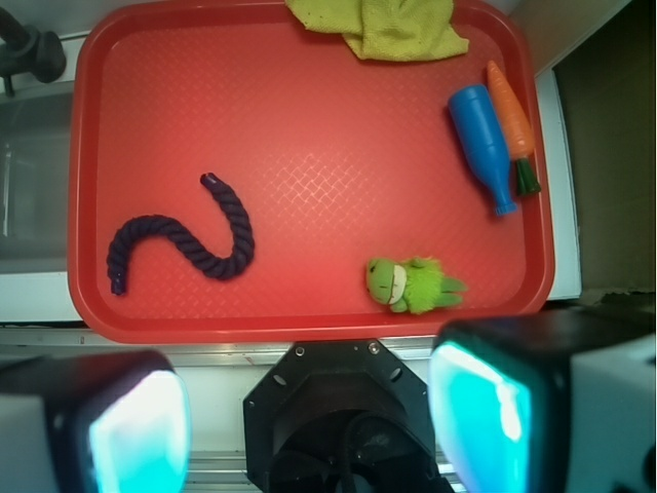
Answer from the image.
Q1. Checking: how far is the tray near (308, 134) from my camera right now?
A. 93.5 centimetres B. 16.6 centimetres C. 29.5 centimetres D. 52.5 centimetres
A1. C

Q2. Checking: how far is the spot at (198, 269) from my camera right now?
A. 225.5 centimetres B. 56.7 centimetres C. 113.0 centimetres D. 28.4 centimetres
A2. D

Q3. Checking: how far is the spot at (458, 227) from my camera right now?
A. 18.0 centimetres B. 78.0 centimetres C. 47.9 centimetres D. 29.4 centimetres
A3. D

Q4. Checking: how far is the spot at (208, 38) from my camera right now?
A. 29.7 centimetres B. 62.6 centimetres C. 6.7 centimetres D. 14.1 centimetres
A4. A

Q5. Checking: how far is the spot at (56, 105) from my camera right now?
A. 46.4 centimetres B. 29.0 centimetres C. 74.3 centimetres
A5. B

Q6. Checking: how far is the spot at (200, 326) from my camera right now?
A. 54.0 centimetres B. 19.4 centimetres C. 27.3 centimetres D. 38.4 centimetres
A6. C

